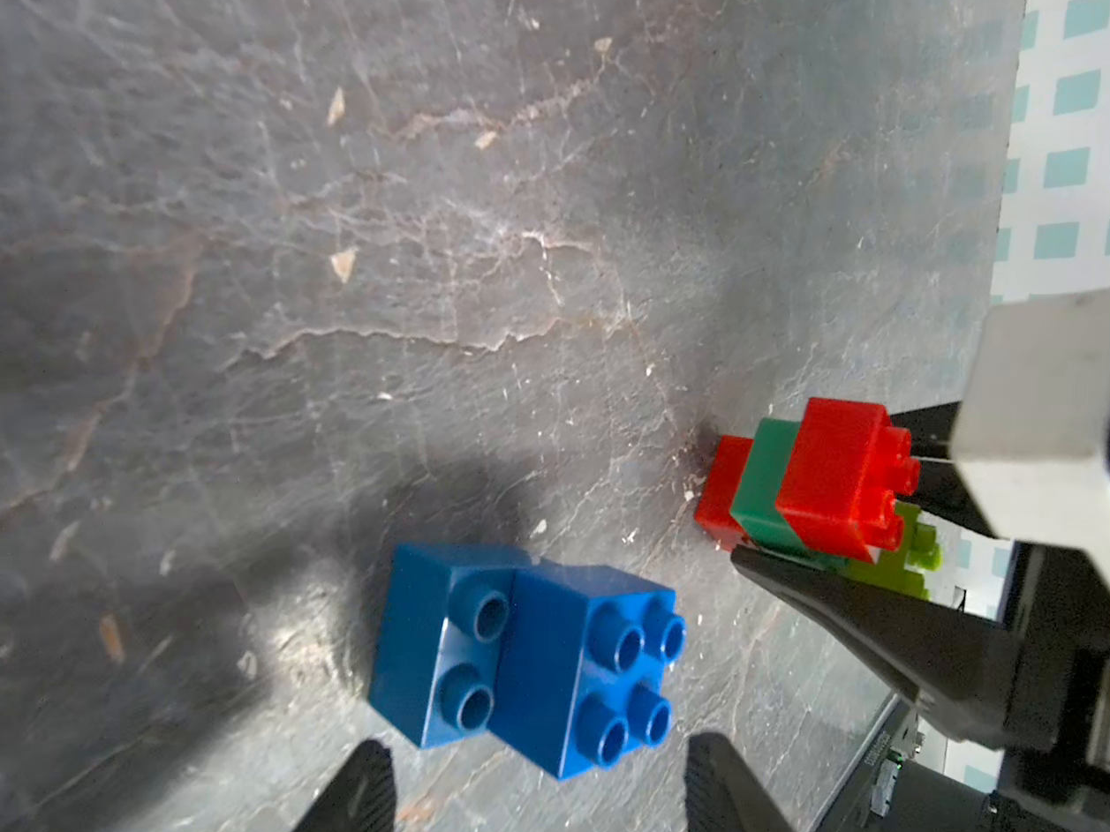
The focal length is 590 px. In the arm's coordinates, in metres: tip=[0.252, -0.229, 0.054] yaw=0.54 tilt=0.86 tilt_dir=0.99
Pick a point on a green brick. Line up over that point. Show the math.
Green brick: pixel (756, 514)
Spot straight below the gripper: (450, 716)
Gap right in the picture ~ 0.108 m
Gap up in the picture ~ 0.017 m
Picture right, in the arm's axes = (cos(yaw), sin(yaw)) = (cos(0.54), sin(0.54)) = (0.858, 0.514)
Picture up, in the arm's axes = (-sin(yaw), cos(yaw)) = (-0.514, 0.858)
Move = gap right * picture right + gap up * picture up = 0.108 * (0.858, 0.514) + 0.017 * (-0.514, 0.858) = (0.084, 0.070) m
New position = tip + move = (0.252, -0.229) + (0.084, 0.070) = (0.336, -0.159) m
Length of the move = sqrt(0.084**2 + 0.070**2) = 0.109 m
Lined up already (within 0.02 m)? 0.109 >= 0.02, so no
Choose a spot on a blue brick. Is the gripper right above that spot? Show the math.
Blue brick: pixel (450, 584)
Spot straight below the gripper: (450, 716)
Gap right in the picture ~ 0.001 m
Gap up in the picture ~ 0.023 m
Picture right, in the arm's axes = (cos(yaw), sin(yaw)) = (cos(0.54), sin(0.54)) = (0.858, 0.514)
Picture up, in the arm's axes = (-sin(yaw), cos(yaw)) = (-0.514, 0.858)
Move = gap right * picture right + gap up * picture up = 0.001 * (0.858, 0.514) + 0.023 * (-0.514, 0.858) = (-0.011, 0.020) m
New position = tip + move = (0.252, -0.229) + (-0.011, 0.020) = (0.241, -0.209) m
Length of the move = sqrt((-0.011)**2 + 0.020**2) = 0.023 m
Lined up (within 0.02 m)? 0.023 >= 0.02, so no
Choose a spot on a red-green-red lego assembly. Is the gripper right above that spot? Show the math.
Red-green-red lego assembly: pixel (850, 470)
Spot straight below the gripper: (450, 716)
Gap right in the picture ~ 0.107 m
Gap up in the picture ~ 0.033 m
Picture right, in the arm's axes = (cos(yaw), sin(yaw)) = (cos(0.54), sin(0.54)) = (0.858, 0.514)
Picture up, in the arm's axes = (-sin(yaw), cos(yaw)) = (-0.514, 0.858)
Move = gap right * picture right + gap up * picture up = 0.107 * (0.858, 0.514) + 0.033 * (-0.514, 0.858) = (0.075, 0.083) m
New position = tip + move = (0.252, -0.229) + (0.075, 0.083) = (0.327, -0.146) m
Length of the move = sqrt(0.075**2 + 0.083**2) = 0.112 m
Lined up (within 0.02 m)? 0.112 >= 0.02, so no
